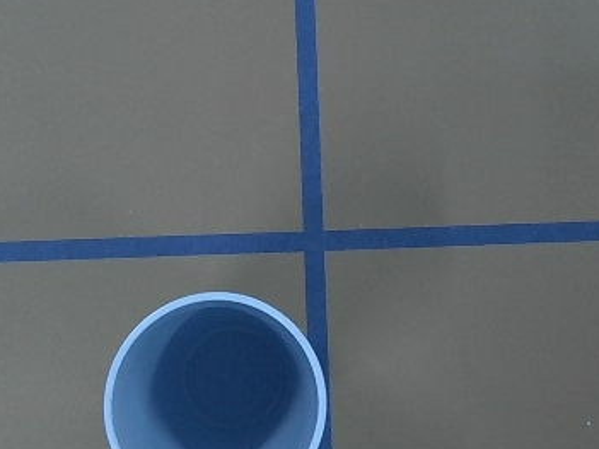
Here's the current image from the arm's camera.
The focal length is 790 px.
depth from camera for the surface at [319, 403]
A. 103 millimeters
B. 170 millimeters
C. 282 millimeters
C
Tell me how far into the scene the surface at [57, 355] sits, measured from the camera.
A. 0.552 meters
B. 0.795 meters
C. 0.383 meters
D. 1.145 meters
C
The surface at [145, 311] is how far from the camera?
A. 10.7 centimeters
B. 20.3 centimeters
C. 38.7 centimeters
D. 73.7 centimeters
C
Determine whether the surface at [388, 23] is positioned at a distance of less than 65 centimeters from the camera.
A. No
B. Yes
B
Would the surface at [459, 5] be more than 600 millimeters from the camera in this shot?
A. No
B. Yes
A
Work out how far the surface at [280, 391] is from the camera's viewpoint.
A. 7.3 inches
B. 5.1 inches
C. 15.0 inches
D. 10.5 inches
C
